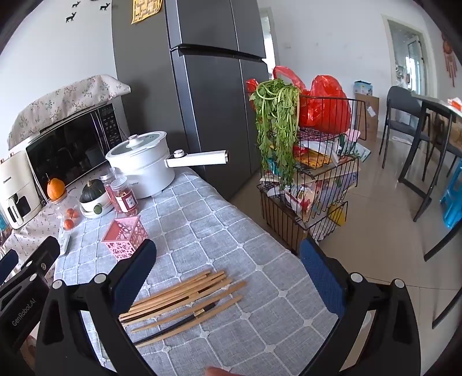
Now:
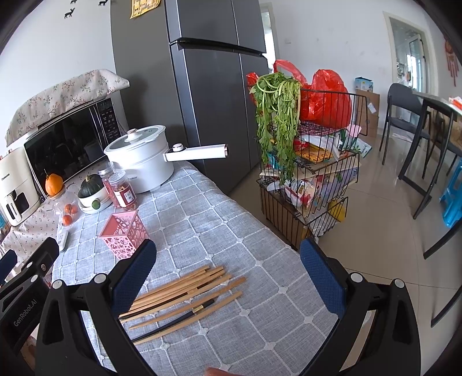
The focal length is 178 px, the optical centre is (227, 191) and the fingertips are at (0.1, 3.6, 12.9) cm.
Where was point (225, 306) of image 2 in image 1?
[226, 310]
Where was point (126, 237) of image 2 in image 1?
[128, 241]
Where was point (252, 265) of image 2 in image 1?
[253, 270]
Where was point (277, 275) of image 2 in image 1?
[276, 279]
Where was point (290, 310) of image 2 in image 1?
[290, 314]
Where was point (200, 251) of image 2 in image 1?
[201, 256]
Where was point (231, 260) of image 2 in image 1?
[232, 265]
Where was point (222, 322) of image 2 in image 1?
[222, 326]
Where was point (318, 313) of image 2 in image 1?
[318, 316]
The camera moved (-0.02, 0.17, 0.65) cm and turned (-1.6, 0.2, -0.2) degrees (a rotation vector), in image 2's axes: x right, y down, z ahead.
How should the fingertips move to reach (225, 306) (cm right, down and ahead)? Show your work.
Match in image 1: (226, 310)
Lens distortion: too large to triangulate
Depth ~ 24.5 cm
Right of the camera ~ -0.4 cm
Down from the camera ~ 18.6 cm
Offset = (right, down, depth) - fingertips = (-0.4, 18.6, 24.5) - (0.1, 3.6, 12.9) = (-0.5, 15.0, 11.6) cm
Between the fingers? no
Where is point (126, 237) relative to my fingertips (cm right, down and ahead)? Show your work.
Match in image 1: (128, 241)
Lens distortion: too large to triangulate
Depth ~ 27.9 cm
Right of the camera ~ -18.5 cm
Down from the camera ~ 8.3 cm
Offset = (right, down, depth) - fingertips = (-18.5, 8.3, 27.9) - (0.1, 3.6, 12.9) = (-18.6, 4.7, 15.0) cm
Between the fingers? no
